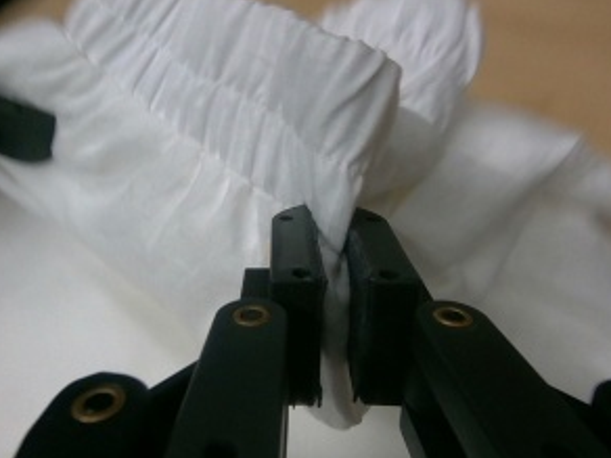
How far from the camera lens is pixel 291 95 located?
147mm

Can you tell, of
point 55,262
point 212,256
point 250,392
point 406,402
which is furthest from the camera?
point 55,262

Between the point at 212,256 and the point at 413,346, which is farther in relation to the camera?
the point at 212,256

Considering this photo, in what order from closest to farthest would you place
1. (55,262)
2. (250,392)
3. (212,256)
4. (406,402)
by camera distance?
(250,392) → (406,402) → (212,256) → (55,262)

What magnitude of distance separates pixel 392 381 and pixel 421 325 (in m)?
0.01

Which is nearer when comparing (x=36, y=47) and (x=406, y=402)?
(x=406, y=402)

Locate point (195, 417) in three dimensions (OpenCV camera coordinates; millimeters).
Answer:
(-13, 22, 52)

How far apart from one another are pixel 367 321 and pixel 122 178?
0.12 m

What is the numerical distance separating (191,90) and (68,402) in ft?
0.44

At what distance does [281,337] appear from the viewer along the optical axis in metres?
0.07

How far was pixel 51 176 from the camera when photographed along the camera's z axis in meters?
0.17

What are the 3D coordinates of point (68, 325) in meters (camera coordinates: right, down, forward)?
(-0.119, 0.048, 0.221)

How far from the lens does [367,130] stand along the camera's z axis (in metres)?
0.13

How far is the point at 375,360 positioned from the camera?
0.08 m

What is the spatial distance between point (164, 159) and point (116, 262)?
0.04 m

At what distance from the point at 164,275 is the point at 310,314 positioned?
0.278ft

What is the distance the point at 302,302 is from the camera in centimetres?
8.0

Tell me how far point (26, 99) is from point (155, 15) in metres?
0.06

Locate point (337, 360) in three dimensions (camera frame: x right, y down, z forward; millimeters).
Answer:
(6, 27, 93)

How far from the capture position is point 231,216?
0.15 meters

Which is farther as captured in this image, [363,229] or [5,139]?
[5,139]

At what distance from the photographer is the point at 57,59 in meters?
0.18

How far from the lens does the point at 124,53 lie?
0.18 m
